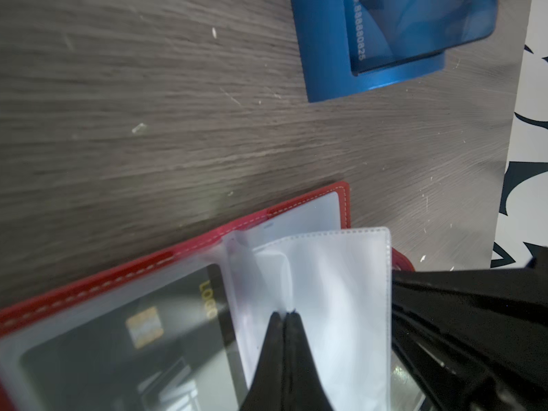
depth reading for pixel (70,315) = 7.0 cm
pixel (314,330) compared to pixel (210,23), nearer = Pixel (210,23)
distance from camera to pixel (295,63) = 10.5 cm
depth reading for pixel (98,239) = 7.3 cm
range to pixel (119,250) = 7.6 cm
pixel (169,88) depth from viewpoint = 7.6 cm
